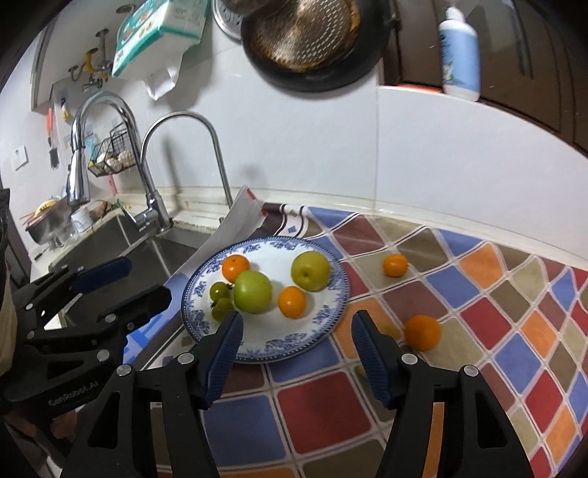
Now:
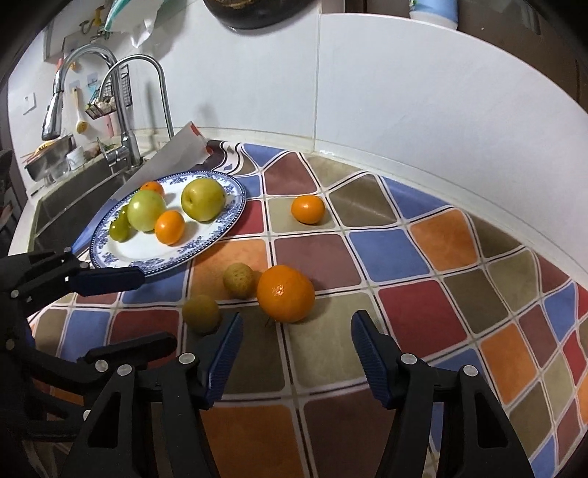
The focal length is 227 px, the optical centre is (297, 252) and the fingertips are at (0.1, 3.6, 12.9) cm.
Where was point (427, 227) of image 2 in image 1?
[471, 260]
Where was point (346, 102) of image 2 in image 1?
[403, 169]
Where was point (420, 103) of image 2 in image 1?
[461, 167]
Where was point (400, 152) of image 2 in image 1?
[445, 206]
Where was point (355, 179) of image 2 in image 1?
[417, 234]
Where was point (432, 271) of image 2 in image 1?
[481, 291]
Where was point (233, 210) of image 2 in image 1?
[339, 276]
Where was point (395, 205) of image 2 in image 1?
[448, 249]
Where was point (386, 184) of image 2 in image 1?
[441, 234]
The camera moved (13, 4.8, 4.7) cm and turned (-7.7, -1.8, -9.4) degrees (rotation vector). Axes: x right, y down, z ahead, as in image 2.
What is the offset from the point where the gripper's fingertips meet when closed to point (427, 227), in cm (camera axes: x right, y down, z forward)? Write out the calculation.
In image 1: (471, 260)
Lens distortion: too large to triangulate
Estimated depth ≈ 22.3 cm
Right of the camera ≈ 14.5 cm
Down from the camera ≈ -2.8 cm
From the fingertips = (right, down, depth) − fingertips = (14.5, -2.8, 22.3) − (0.1, 3.6, 12.9) = (14.4, -6.4, 9.4) cm
If I closed now, would that point be between the fingertips? no
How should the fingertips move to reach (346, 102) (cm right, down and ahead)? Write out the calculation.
In image 1: (403, 169)
Lens distortion: too large to triangulate
Estimated depth ≈ 22.7 cm
Right of the camera ≈ 5.9 cm
Down from the camera ≈ -18.3 cm
From the fingertips = (right, down, depth) − fingertips = (5.9, -18.3, 22.7) − (0.1, 3.6, 12.9) = (5.8, -21.9, 9.8) cm
If I closed now, would that point be between the fingertips? no
